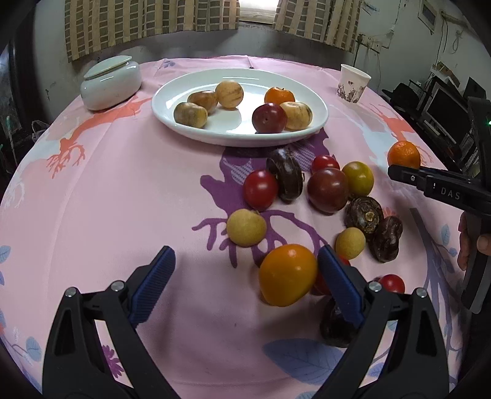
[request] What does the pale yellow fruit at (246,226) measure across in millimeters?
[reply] 29
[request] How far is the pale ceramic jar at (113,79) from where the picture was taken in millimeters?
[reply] 227
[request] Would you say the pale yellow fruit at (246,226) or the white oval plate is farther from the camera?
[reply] white oval plate
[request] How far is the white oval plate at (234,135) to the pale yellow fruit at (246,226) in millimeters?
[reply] 85
